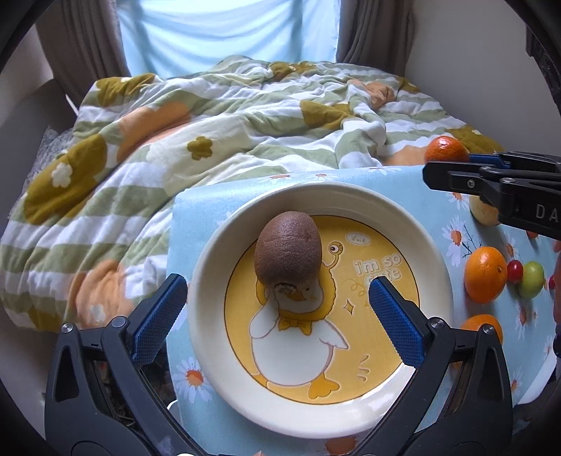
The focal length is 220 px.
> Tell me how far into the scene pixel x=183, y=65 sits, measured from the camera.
Approx. 97.5 cm.
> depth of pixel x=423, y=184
Approx. 23.4 cm.
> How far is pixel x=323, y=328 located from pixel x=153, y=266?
Approx. 32.9 cm.
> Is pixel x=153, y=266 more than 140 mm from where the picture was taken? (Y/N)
Y.
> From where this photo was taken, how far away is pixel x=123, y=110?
Approx. 54.6 cm.
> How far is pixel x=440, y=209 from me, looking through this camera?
Approx. 21.2 cm.
